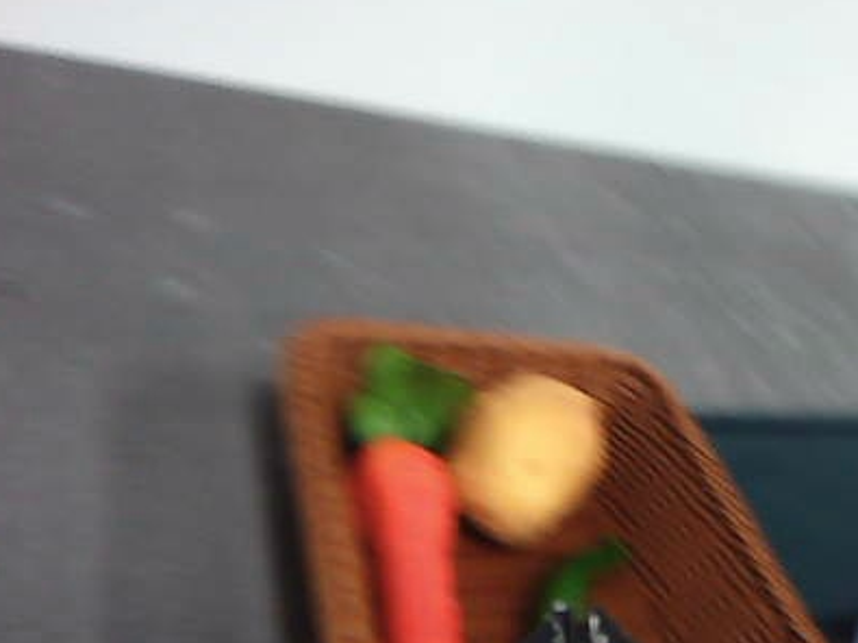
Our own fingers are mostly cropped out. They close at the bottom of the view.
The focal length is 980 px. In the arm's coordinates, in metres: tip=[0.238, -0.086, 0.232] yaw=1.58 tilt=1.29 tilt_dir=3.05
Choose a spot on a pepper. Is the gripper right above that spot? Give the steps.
Pepper: pixel (578, 568)
Spot straight below the gripper: below the picture
Offset right in the picture ≈ 0.067 m
Offset up in the picture ≈ 0.222 m
Picture right, in the arm's axes = (cos(yaw), sin(yaw)) = (cos(1.58), sin(1.58)) = (-0.009, 1.000)
Picture up, in the arm's axes = (-sin(yaw), cos(yaw)) = (-1.000, -0.009)
Move = offset right × picture right + offset up × picture up = 0.067 × (-0.009, 1.000) + 0.222 × (-1.000, -0.009) = (-0.223, 0.065) m
Target = tip + move = (0.238, -0.086) + (-0.223, 0.065) = (0.015, -0.021) m
Distance to move = √((-0.223)² + 0.065²) = 0.232 m
Lined up (within 0.02 m)? 0.232 ≥ 0.02, so no
